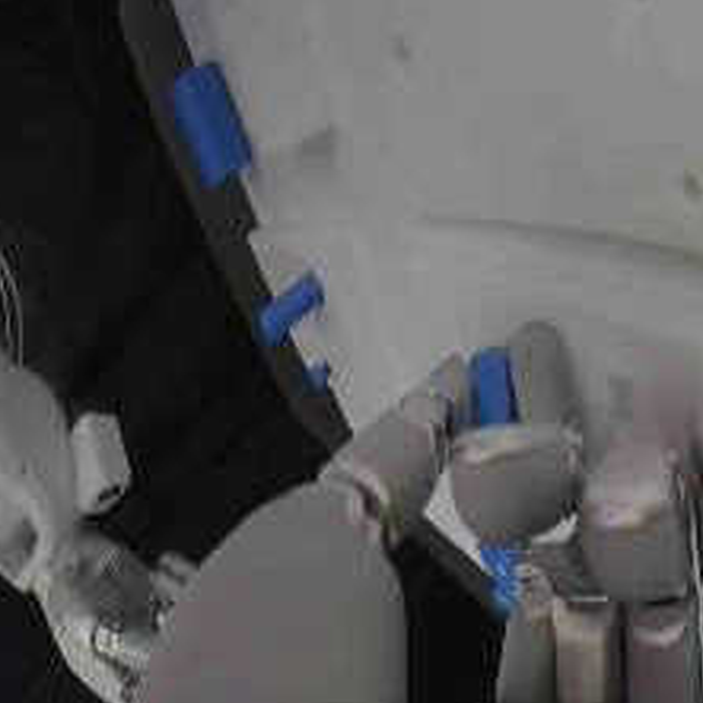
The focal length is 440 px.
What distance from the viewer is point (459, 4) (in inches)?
3.66

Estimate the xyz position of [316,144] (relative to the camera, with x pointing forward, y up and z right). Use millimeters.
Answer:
(185, 70, -17)

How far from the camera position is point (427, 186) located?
0.131m

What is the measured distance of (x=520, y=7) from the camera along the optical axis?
0.264 feet

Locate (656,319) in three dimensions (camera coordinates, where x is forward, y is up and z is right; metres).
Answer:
(0.083, 0.009, 0.068)

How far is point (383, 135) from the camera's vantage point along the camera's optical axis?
140mm

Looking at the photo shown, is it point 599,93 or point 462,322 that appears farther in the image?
point 462,322

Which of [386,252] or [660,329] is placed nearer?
[660,329]

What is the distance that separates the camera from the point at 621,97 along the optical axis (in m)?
0.069

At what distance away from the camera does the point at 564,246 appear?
0.100 meters

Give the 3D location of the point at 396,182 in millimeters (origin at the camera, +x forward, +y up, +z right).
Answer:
(147, 46, 13)

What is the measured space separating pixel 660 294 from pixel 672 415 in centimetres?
2.6

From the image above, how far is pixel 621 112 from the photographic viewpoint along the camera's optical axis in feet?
0.231

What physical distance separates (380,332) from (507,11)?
13.8cm

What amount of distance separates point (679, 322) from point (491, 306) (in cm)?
6.1

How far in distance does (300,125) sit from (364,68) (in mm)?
50

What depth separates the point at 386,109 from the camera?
13.4 cm

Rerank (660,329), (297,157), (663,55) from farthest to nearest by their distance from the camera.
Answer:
1. (297,157)
2. (660,329)
3. (663,55)

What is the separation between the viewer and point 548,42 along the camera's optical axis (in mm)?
78

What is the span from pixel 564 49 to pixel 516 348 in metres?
0.062

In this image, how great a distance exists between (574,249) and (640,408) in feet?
0.124

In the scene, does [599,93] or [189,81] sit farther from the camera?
[189,81]

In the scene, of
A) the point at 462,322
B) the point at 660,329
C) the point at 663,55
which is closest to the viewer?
the point at 663,55
